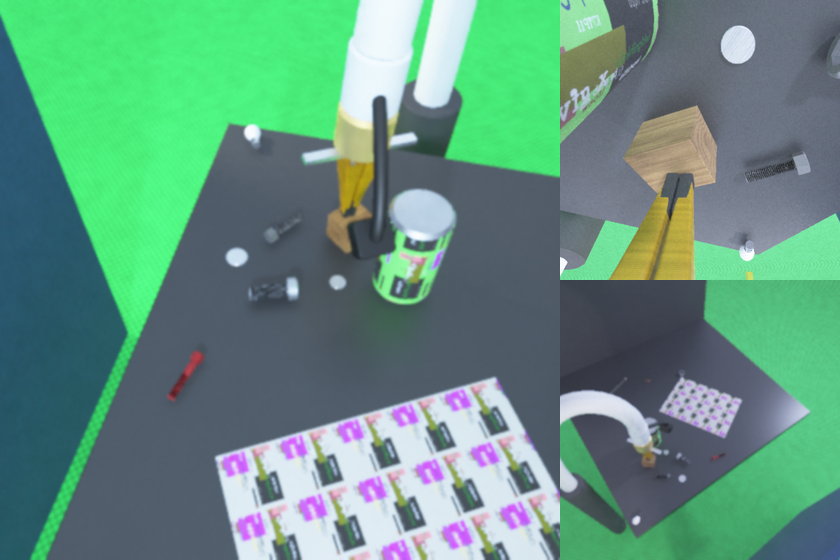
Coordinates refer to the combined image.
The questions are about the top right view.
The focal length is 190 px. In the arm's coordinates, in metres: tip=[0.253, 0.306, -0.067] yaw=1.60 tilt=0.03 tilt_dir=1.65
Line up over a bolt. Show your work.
Bolt: at (769, 171)
Where the gripper would land: (682, 174)
Gap right in the picture ≈ 0.062 m
Gap up in the picture ≈ -0.029 m
Picture right, in the arm's axes = (cos(yaw), sin(yaw)) = (cos(1.60), sin(1.60)) = (-0.029, 1.000)
Picture up, in the arm's axes = (-sin(yaw), cos(yaw)) = (-1.000, -0.029)
Move = gap right × picture right + gap up × picture up = 0.062 × (-0.029, 1.000) + (-0.029) × (-1.000, -0.029) = (0.027, 0.063) m
Target = tip + move = (0.253, 0.306) + (0.027, 0.063) = (0.280, 0.369) m
Distance to move = √(0.027² + 0.063²) = 0.069 m
Lined up before moving (within 0.02 m)? 0.069 ≥ 0.02, so no
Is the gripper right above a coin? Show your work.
Coin: at (737, 44)
Where the gripper would land: (682, 174)
Gap right in the picture ≈ 0.033 m
Gap up in the picture ≈ 0.064 m
Picture right, in the arm's axes = (cos(yaw), sin(yaw)) = (cos(1.60), sin(1.60)) = (-0.029, 1.000)
Picture up, in the arm's axes = (-sin(yaw), cos(yaw)) = (-1.000, -0.029)
Move = gap right × picture right + gap up × picture up = 0.033 × (-0.029, 1.000) + 0.064 × (-1.000, -0.029) = (-0.065, 0.031) m
Target = tip + move = (0.253, 0.306) + (-0.065, 0.031) = (0.188, 0.337) m
Distance to move = √((-0.065)² + 0.031²) = 0.072 m
Lined up (within 0.02 m)? 0.072 ≥ 0.02, so no
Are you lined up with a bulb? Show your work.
Bulb: at (747, 250)
Where the gripper would land: (682, 174)
Gap right in the picture ≈ 0.056 m
Gap up in the picture ≈ -0.182 m
Picture right, in the arm's axes = (cos(yaw), sin(yaw)) = (cos(1.60), sin(1.60)) = (-0.029, 1.000)
Picture up, in the arm's axes = (-sin(yaw), cos(yaw)) = (-1.000, -0.029)
Move = gap right × picture right + gap up × picture up = 0.056 × (-0.029, 1.000) + (-0.182) × (-1.000, -0.029) = (0.180, 0.061) m
Target = tip + move = (0.253, 0.306) + (0.180, 0.061) = (0.433, 0.367) m
Distance to move = √(0.180² + 0.061²) = 0.190 m
Lined up (within 0.02 m)? 0.190 ≥ 0.02, so no
